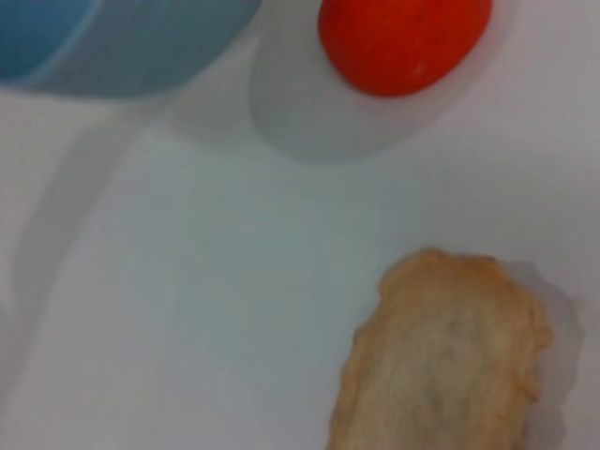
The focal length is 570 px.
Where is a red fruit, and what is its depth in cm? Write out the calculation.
Location: (392, 47)
Edges: (324, 48), (472, 48)
Apparent size = 472 - 324 = 148 px
True size ≈ 6.7 cm
Depth = focal length · true size / apparent size = 570 · 6.7 / 148 = 25.8 cm
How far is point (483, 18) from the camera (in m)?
0.255
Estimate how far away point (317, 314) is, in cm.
25.9
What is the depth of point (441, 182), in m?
0.254
